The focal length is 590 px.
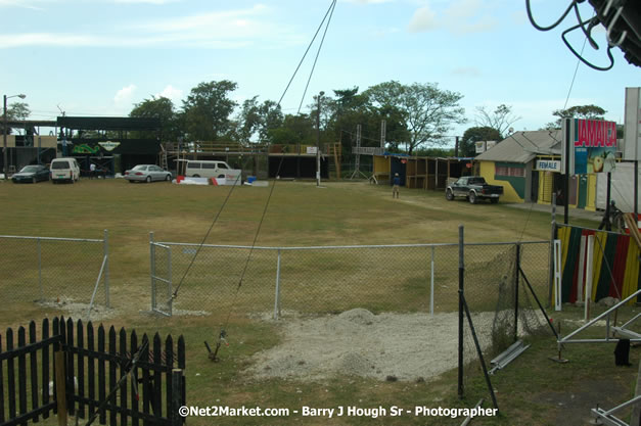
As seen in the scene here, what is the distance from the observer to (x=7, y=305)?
439 inches

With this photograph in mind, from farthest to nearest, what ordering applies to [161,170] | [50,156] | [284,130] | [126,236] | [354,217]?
1. [284,130]
2. [50,156]
3. [161,170]
4. [354,217]
5. [126,236]

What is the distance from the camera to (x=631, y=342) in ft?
27.8

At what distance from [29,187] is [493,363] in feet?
133

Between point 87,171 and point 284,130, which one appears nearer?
point 87,171

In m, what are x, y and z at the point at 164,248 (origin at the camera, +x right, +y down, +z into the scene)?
(-3.02, 0.69, 11.30)

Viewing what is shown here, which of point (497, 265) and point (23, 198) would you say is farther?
point (23, 198)

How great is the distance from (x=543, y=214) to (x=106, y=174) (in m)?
42.7

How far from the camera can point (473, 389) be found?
6.82 meters

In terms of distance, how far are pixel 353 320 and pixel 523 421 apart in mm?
4122

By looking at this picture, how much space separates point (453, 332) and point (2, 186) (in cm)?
4126

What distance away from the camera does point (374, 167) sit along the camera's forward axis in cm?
6169

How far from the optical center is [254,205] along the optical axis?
105 ft

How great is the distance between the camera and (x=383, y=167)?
199ft

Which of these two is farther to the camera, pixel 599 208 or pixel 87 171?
pixel 87 171

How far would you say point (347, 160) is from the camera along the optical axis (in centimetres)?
7462

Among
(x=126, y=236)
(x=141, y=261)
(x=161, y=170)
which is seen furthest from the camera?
(x=161, y=170)

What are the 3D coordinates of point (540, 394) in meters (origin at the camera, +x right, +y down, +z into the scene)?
(2.52, 2.09, 6.73)

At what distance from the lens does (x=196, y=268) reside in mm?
14508

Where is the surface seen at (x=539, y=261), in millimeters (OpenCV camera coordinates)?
(5887, 1293, 15773)

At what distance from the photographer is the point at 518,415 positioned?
6.19 metres

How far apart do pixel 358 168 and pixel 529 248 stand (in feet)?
161

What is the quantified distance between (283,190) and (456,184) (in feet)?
43.7
